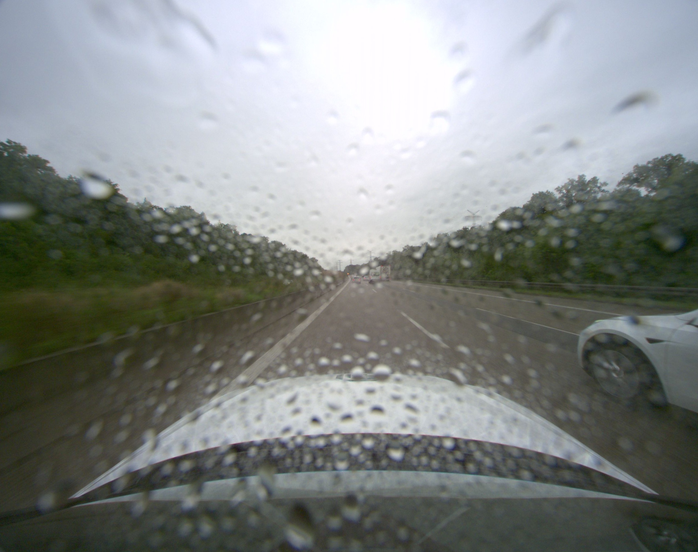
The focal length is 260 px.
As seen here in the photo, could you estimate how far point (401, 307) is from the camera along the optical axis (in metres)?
12.3

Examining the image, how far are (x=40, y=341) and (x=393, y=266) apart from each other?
6473cm

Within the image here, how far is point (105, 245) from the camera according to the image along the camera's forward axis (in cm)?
4287

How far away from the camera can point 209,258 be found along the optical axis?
6912cm

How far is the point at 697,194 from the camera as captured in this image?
1238 cm

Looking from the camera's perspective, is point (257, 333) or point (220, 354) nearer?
point (220, 354)

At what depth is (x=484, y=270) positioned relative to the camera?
1361 inches

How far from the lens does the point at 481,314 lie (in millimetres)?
9585

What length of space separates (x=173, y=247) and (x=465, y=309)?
61.7 metres

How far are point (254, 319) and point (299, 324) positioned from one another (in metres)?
1.44

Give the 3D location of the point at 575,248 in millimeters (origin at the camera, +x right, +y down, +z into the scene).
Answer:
(16991, -1967, 19990)

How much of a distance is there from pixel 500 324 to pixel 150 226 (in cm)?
6543

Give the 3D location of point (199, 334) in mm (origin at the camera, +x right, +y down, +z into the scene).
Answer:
(-2896, 1099, 4894)

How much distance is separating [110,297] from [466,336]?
7.10m

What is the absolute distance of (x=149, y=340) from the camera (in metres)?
3.84

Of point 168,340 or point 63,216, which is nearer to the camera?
point 168,340

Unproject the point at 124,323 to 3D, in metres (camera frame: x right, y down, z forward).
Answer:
(-3.33, 0.69, 3.80)

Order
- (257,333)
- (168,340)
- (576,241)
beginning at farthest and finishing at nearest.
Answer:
1. (576,241)
2. (257,333)
3. (168,340)

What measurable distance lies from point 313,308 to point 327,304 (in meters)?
1.82

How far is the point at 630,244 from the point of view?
1499cm

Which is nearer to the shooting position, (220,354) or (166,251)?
(220,354)

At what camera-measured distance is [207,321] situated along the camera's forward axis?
17.2 feet

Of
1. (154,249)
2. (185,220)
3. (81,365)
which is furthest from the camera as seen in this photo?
(185,220)
